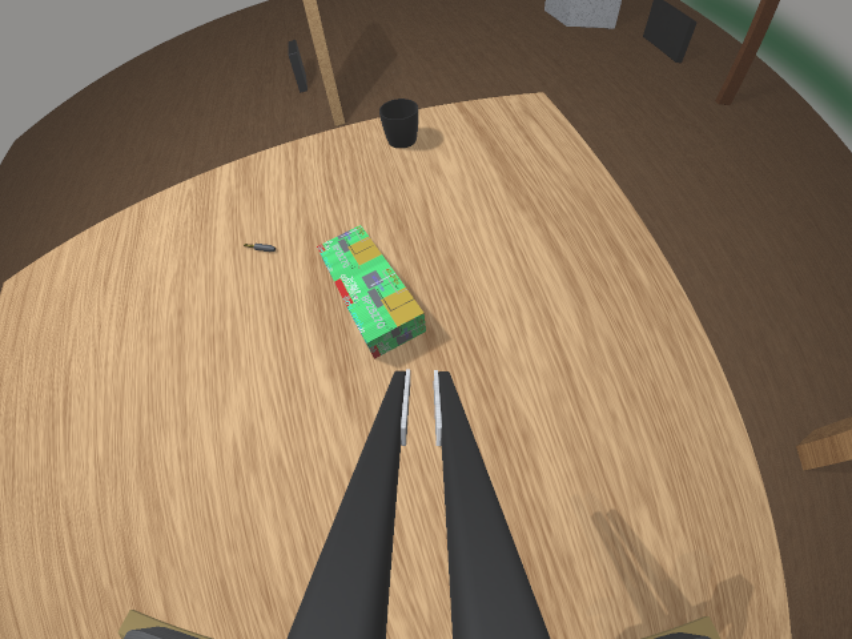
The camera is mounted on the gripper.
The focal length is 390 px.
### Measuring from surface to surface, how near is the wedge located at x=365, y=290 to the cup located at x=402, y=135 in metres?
0.141

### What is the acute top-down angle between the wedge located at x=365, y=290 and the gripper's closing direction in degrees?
60

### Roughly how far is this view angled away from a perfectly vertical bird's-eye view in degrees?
25

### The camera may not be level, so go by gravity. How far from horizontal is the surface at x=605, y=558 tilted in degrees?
0

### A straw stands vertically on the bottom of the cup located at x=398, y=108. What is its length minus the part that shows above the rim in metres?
0.049

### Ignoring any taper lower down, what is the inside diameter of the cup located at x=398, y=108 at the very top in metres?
0.049

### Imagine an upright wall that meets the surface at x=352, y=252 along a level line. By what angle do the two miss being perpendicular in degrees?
15

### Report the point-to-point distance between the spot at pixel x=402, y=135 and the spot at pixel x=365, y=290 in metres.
0.241

